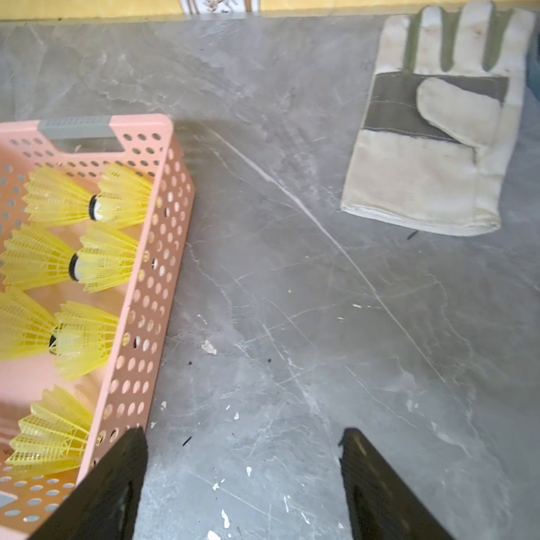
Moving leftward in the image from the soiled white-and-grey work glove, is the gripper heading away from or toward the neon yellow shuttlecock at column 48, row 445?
Toward.
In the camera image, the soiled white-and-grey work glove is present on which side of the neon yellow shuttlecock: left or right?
Right.
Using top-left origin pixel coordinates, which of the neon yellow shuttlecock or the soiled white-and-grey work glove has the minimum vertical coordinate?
The soiled white-and-grey work glove.
